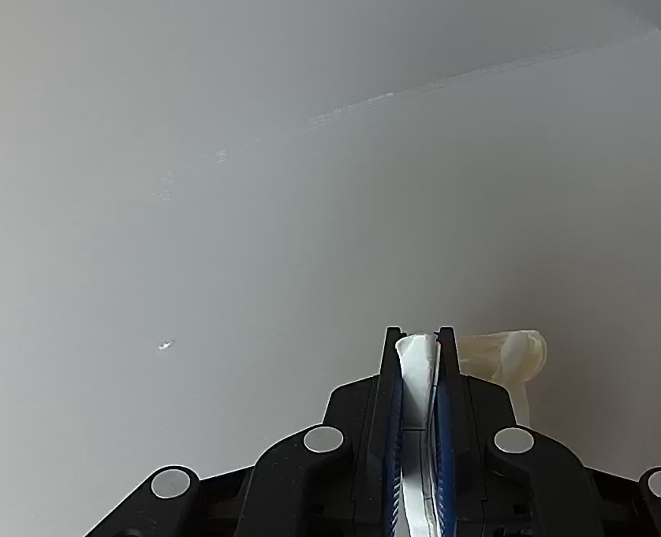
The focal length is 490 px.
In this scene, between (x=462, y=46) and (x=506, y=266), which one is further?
(x=462, y=46)

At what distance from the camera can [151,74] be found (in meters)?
0.16

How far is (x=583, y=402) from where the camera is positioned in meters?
0.15

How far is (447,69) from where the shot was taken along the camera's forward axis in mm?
241

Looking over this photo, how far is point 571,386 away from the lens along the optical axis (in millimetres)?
151

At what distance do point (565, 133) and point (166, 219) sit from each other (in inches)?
7.81

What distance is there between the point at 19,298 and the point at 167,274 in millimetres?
64

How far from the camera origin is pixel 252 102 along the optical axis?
19.5 centimetres

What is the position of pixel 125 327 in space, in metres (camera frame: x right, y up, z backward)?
(-0.072, -0.021, -0.158)

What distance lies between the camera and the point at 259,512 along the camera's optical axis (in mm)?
65

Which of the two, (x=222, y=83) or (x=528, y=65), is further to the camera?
(x=528, y=65)

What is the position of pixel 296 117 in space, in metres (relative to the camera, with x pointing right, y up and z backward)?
(-0.017, 0.068, -0.215)

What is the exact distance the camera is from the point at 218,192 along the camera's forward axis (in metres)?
0.19

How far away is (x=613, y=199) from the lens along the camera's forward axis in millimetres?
203

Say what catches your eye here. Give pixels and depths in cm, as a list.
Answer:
- white desk [263, 247]: 17.9 cm

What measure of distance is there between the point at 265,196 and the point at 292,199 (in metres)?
0.01

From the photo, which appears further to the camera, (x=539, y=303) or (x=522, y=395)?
(x=539, y=303)
